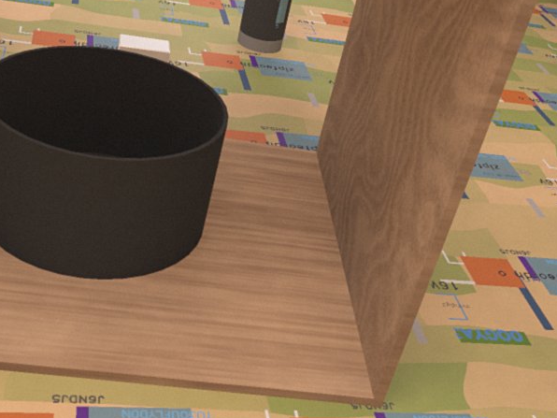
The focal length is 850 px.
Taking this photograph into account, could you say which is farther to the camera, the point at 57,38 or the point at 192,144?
the point at 57,38

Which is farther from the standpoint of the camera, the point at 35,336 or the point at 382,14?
the point at 382,14

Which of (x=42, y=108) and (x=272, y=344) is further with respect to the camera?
(x=42, y=108)

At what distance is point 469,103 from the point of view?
440 millimetres

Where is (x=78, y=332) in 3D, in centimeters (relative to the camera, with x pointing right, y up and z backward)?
(-12.4, -7.6, -52.3)

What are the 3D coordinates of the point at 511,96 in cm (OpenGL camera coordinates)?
(28.2, 13.6, -103.2)

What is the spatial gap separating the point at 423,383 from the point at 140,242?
0.209 meters

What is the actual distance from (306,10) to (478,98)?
744mm

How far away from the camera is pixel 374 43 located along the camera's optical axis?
0.640m

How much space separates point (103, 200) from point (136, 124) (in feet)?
0.536

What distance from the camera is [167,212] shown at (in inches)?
22.13

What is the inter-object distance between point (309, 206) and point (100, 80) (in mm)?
197

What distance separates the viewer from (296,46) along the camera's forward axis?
102.4cm

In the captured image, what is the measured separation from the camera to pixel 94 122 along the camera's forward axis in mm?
683

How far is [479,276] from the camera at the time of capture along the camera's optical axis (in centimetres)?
68.3

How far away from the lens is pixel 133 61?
2.161 ft

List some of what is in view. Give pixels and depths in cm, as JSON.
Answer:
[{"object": "pot", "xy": [91, 116], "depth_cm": 68.0}]

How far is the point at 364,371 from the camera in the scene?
0.548 meters
